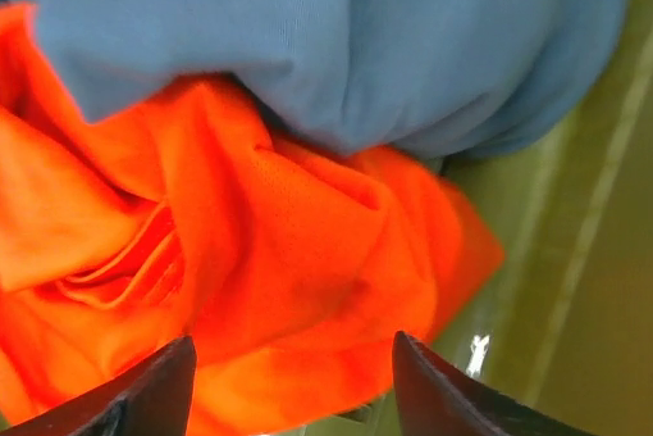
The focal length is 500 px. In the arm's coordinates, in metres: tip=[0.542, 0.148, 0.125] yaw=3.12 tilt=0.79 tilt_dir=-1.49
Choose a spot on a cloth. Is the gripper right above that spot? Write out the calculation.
Cloth: at (435, 63)
Where the gripper would land: (295, 338)
Gap right in the picture ≈ 0.043 m
Gap up in the picture ≈ 0.083 m
Picture right, in the arm's axes = (cos(yaw), sin(yaw)) = (cos(3.12), sin(3.12)) = (-1.000, 0.022)
Picture up, in the arm's axes = (-sin(yaw), cos(yaw)) = (-0.022, -1.000)
Move = gap right × picture right + gap up × picture up = 0.043 × (-1.000, 0.022) + 0.083 × (-0.022, -1.000) = (-0.045, -0.082) m
Target = tip + move = (0.542, 0.148) + (-0.045, -0.082) = (0.497, 0.066) m
Distance to move = √((-0.045)² + (-0.082)²) = 0.094 m
Lined up (within 0.02 m)? 0.094 ≥ 0.02, so no
